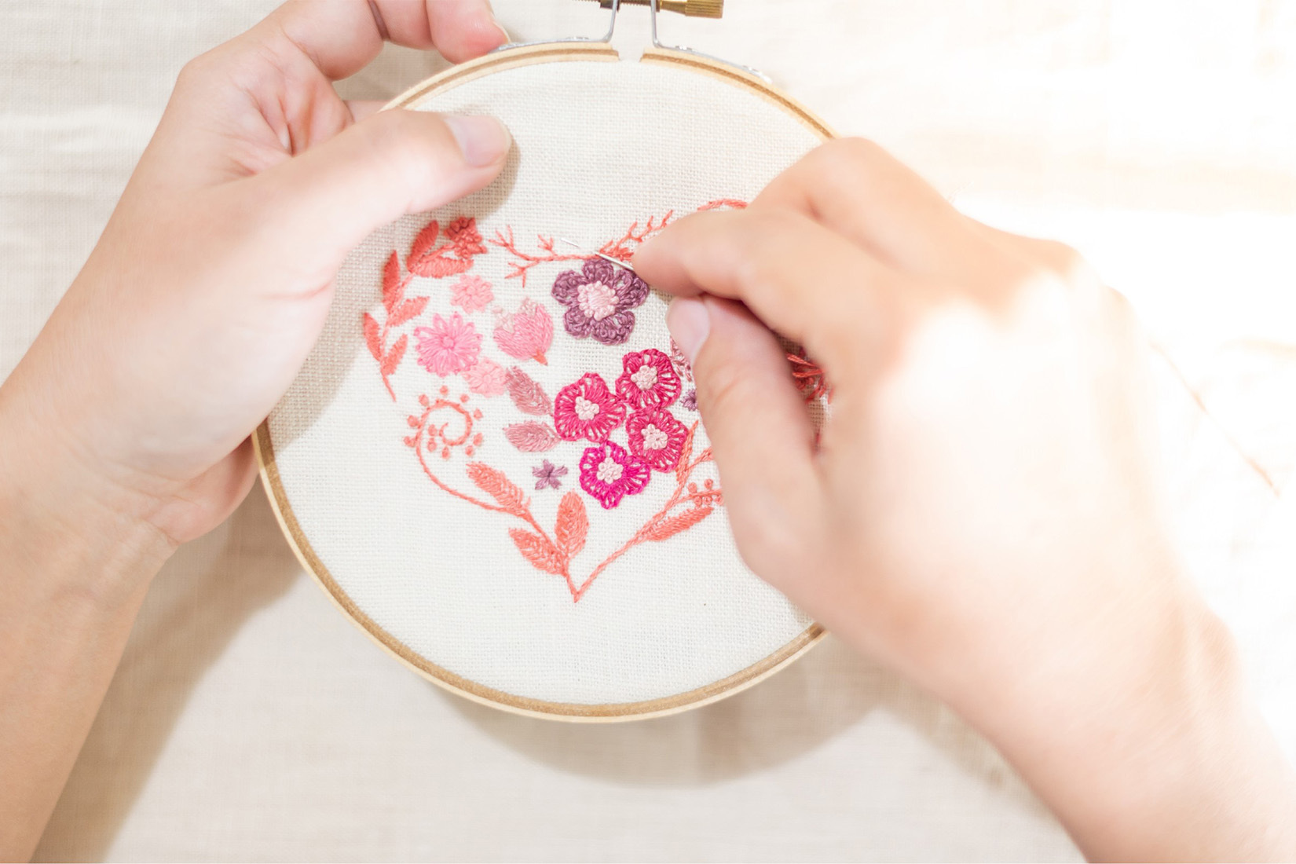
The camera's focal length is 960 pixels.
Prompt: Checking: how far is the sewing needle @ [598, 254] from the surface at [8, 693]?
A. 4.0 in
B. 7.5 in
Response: B

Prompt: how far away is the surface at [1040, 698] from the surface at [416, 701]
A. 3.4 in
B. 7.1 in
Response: B

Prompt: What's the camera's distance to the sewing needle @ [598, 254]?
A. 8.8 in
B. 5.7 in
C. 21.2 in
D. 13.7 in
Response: A

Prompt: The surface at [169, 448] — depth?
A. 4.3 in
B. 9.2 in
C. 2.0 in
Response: B

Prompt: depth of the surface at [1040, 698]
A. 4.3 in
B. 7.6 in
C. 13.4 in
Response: B

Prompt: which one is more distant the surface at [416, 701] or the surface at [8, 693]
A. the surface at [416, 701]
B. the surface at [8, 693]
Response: A

